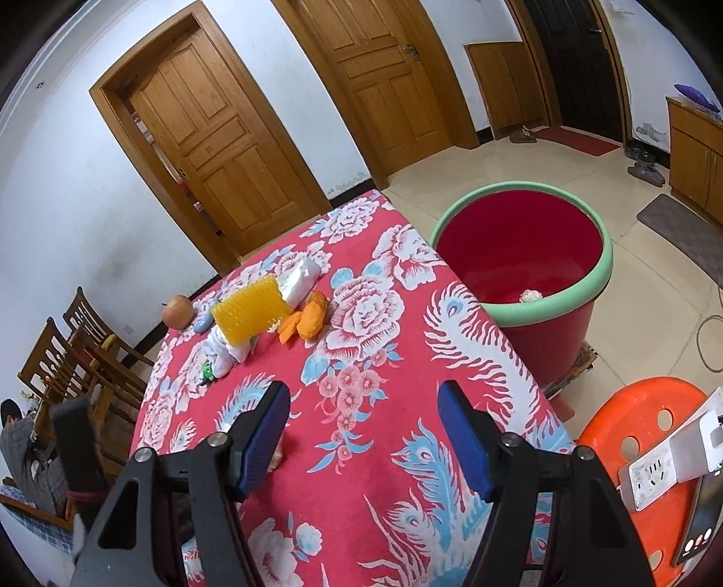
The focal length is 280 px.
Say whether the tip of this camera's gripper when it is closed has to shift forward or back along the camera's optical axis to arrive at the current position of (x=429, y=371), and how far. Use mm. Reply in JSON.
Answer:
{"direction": "forward", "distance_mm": 78}

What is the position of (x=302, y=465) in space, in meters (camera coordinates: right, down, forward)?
(-0.048, 0.121, 0.196)

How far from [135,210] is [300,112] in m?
1.33

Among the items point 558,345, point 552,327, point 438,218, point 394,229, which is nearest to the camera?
point 552,327

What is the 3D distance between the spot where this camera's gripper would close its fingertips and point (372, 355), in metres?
0.11

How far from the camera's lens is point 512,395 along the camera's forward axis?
164 millimetres

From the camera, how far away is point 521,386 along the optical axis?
0.541 feet

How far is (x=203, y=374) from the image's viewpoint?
314 millimetres

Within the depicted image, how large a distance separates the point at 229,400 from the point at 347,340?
156mm

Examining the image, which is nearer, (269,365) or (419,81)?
(269,365)

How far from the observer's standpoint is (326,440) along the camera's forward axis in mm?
204

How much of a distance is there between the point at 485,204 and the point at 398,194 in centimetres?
151.7

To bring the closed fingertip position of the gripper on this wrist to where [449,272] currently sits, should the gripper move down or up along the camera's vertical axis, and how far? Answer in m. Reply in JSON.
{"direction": "up", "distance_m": 0.078}

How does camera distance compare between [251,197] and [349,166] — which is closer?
[349,166]

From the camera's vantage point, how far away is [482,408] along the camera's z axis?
0.17 meters

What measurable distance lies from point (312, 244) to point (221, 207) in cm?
193.4

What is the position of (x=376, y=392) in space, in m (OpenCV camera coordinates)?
(0.011, 0.062, 0.216)

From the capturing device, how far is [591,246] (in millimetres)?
251

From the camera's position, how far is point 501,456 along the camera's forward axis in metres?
0.07

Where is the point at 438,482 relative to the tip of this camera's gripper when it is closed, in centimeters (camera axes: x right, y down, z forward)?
(4.7, 7.1, 2.0)

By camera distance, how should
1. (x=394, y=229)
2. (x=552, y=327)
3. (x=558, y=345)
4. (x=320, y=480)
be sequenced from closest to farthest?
(x=320, y=480)
(x=552, y=327)
(x=558, y=345)
(x=394, y=229)

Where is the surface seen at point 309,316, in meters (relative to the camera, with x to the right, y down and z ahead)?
(-0.054, 0.002, 0.279)

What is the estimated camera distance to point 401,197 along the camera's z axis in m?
1.69

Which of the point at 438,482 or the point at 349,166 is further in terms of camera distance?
the point at 349,166

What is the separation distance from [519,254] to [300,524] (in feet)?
1.57

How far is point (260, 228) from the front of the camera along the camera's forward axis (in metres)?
2.08

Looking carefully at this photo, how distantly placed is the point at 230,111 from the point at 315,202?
3.205ft
